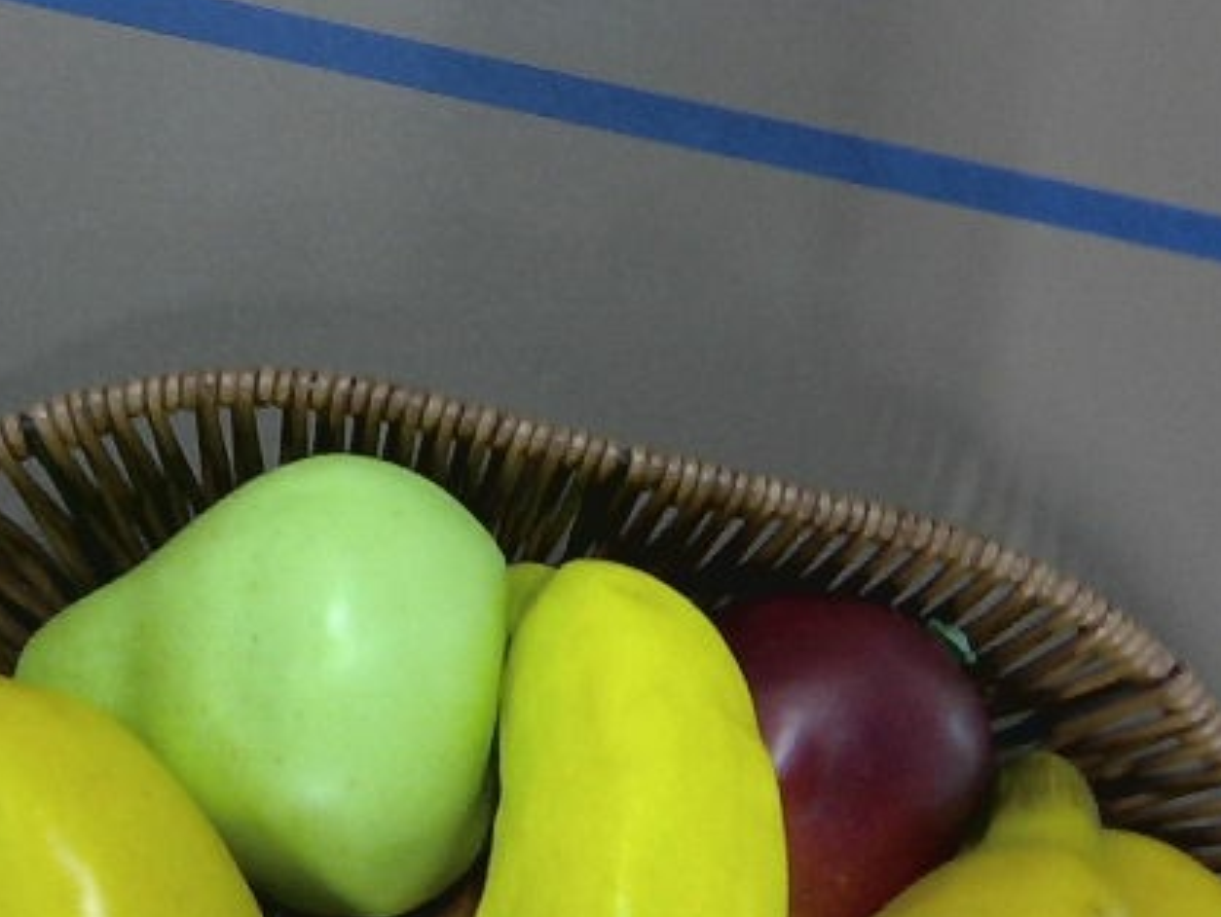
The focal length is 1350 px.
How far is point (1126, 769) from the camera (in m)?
0.25
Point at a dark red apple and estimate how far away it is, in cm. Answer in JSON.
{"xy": [871, 708], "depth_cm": 21.8}
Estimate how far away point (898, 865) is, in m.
0.21
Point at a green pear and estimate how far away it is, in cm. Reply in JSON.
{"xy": [299, 649], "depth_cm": 19.7}
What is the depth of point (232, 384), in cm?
23.1
